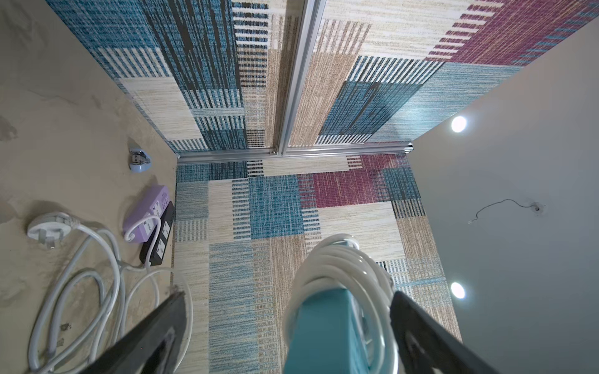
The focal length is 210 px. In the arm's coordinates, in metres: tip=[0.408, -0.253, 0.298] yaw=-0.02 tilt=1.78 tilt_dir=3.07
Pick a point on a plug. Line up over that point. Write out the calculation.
Plug: pixel (49, 226)
Where the gripper would land: left of the picture
Offset right in the picture: about -0.188 m (measured in the arm's xy plane; from this camera angle, the point appears right of the landing spot)
Offset up in the picture: about 0.073 m
Picture right, in the arm's axes = (cos(yaw), sin(yaw)) = (cos(-0.02), sin(-0.02)) = (1.000, -0.020)
Picture up, in the arm's axes = (-sin(yaw), cos(yaw)) = (0.020, 1.000)
Move = offset right * picture right + offset up * picture up = -0.188 * (1.000, -0.020) + 0.073 * (0.020, 1.000) = (-0.187, 0.077) m
Target = tip + move = (0.408, -0.253) + (-0.187, 0.077) = (0.221, -0.176) m
Distance to move = sqrt((-0.187)^2 + 0.077^2) = 0.202 m
Lined up to begin with (within 0.02 m)? 0.202 >= 0.02, so no
